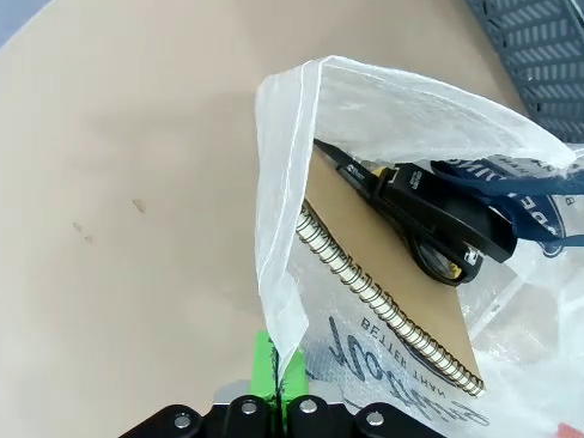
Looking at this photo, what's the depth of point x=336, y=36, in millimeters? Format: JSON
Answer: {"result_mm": 331}
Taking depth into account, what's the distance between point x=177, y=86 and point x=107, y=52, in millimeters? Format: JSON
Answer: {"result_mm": 67}
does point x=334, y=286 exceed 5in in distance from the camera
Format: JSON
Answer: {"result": true}
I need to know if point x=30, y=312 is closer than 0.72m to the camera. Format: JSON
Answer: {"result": true}
